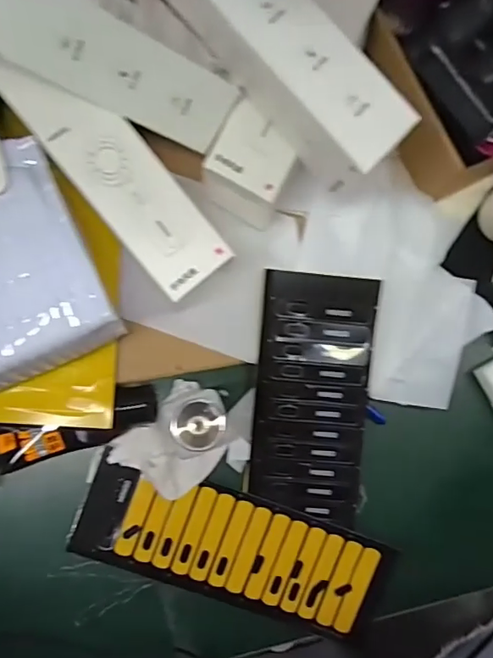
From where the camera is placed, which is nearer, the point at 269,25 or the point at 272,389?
the point at 269,25

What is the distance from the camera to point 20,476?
488mm

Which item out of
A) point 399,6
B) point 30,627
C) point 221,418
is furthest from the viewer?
point 399,6

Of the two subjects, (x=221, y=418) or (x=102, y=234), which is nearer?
(x=221, y=418)

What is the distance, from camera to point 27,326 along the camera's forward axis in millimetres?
401

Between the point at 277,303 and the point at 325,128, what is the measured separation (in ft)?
0.501

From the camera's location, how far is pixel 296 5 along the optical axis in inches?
16.52

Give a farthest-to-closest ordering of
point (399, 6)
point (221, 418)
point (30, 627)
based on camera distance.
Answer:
point (399, 6) → point (30, 627) → point (221, 418)

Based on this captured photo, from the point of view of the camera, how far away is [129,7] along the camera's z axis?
42.9 cm

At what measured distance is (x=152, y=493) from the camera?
490 millimetres

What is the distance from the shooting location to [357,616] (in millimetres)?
484

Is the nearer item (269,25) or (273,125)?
(269,25)

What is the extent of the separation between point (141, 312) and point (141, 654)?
13.19 inches

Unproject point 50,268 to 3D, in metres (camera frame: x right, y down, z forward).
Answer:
(-0.147, -0.040, 0.408)

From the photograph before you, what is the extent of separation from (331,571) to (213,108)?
0.433 meters

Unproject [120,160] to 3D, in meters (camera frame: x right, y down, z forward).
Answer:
(-0.099, -0.126, 0.446)

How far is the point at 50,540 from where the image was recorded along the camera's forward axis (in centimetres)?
47.4

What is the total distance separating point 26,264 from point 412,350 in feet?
1.160

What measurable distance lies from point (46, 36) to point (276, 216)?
0.736 ft

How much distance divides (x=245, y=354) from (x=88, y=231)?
0.175 metres

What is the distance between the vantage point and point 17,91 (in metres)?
0.452

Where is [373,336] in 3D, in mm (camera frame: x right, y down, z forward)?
(123, 13, 507)

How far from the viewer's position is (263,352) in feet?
1.637
